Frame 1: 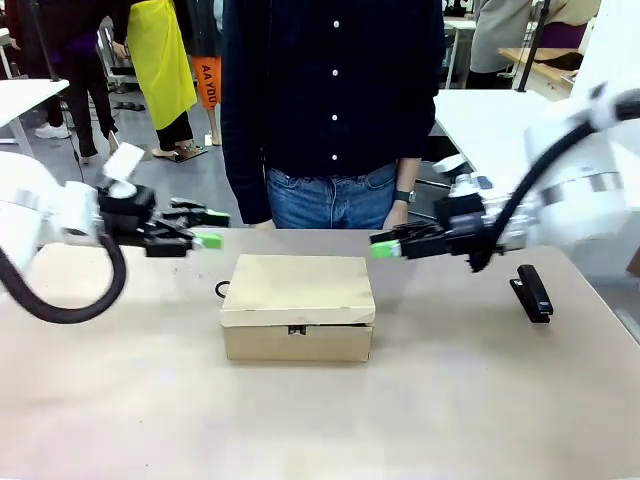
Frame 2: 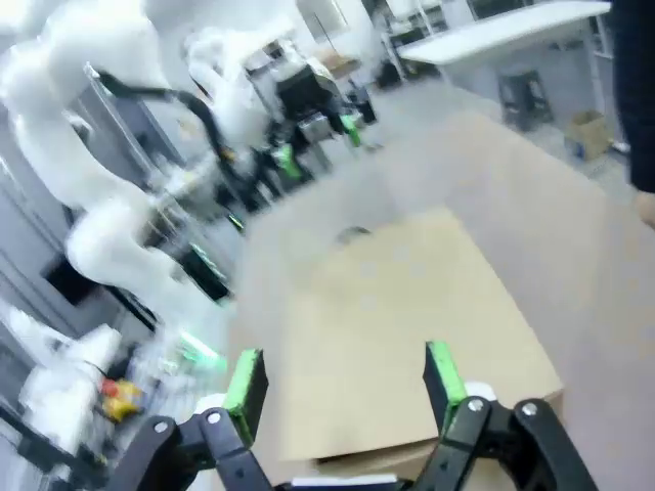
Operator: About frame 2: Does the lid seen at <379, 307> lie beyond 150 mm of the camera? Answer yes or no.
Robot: yes
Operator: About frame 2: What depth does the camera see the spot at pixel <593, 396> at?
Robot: approx. 230 mm
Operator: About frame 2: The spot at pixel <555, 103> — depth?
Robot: approx. 2072 mm
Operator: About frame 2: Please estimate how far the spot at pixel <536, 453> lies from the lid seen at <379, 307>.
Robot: approx. 244 mm
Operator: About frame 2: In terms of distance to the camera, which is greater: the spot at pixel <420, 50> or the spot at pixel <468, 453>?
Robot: the spot at pixel <420, 50>
